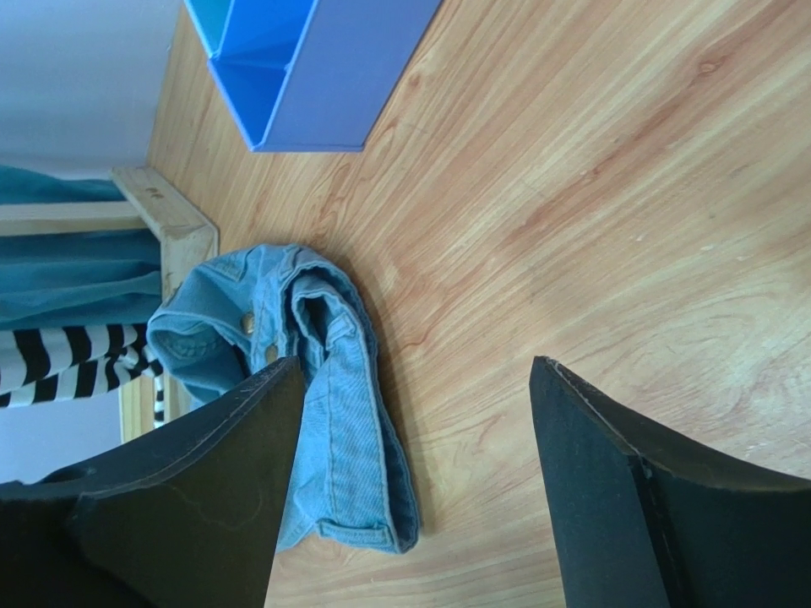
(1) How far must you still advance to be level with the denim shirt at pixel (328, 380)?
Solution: 10.9 cm
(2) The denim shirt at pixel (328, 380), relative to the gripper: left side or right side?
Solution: Left
